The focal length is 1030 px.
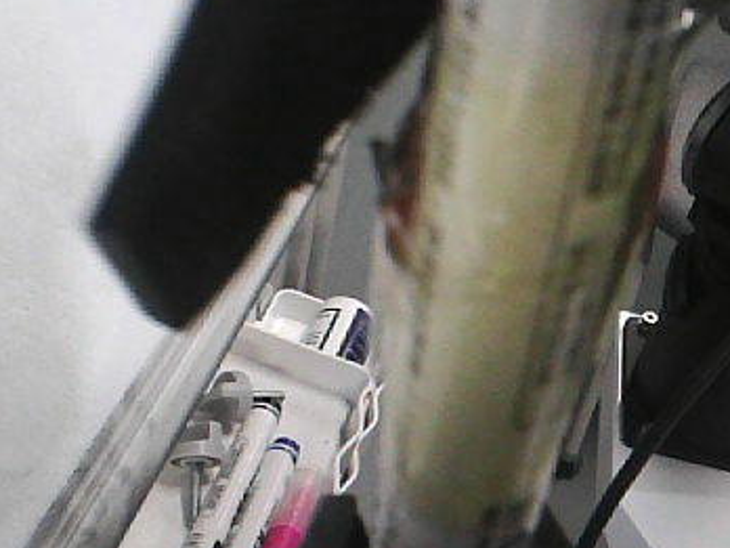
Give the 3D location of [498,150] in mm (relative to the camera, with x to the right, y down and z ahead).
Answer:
(9, -8, 69)

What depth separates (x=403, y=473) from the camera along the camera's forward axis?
8.9 cm

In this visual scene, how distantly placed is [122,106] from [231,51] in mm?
251

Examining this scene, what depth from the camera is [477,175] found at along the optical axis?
0.232ft

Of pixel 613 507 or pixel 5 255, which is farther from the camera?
pixel 613 507

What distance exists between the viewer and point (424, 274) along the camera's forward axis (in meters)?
0.077

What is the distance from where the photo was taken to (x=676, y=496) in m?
0.435

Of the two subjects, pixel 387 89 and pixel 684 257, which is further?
pixel 684 257

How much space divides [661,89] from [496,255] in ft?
0.053

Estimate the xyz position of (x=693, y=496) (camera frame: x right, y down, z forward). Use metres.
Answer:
(0.141, 0.096, 0.437)

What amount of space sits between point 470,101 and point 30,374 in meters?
0.224

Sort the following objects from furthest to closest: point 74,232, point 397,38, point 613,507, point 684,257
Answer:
1. point 684,257
2. point 613,507
3. point 74,232
4. point 397,38

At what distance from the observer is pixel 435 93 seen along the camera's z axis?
72 mm

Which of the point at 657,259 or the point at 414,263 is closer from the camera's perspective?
the point at 414,263

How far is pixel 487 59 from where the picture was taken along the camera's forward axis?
0.067 metres

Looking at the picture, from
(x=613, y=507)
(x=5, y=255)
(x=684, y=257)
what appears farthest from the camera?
(x=684, y=257)

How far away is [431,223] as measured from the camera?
0.245ft

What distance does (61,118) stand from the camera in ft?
0.996

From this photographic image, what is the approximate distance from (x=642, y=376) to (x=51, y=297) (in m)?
0.269

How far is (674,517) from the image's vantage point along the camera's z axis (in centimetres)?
43.1

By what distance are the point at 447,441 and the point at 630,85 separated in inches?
1.32

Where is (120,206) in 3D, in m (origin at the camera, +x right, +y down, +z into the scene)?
(-0.022, -0.006, 0.097)

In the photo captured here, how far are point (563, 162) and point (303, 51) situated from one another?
0.093ft
